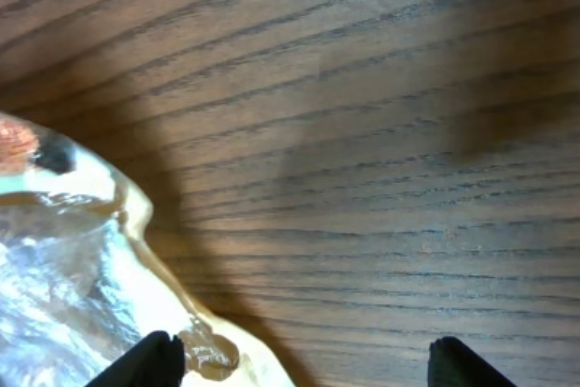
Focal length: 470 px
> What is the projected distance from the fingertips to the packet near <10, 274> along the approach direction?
~0.054 meters
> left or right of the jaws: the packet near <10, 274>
left
